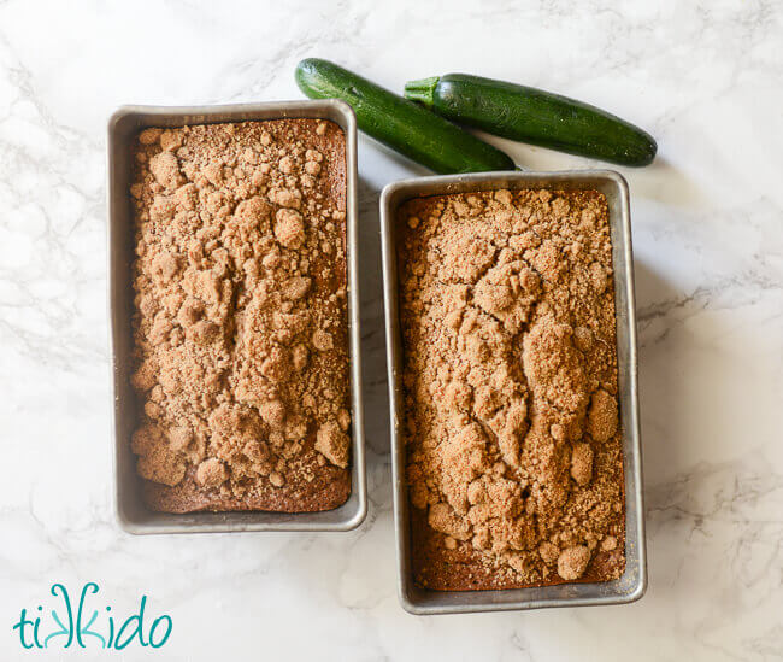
Can you tell how far the brown sugar crumble at (510, 388) is from the camera?
Answer:
about 51 cm
Can you tell how far the zucchini at (533, 117) is from the camera?
Answer:
about 56 cm
Can you tell how far the loaf pan at (627, 398) is from the camera?
Answer:
about 52 cm
Can you tell how far the spot at pixel (10, 403) is from the camera?
Answer:
about 60 cm
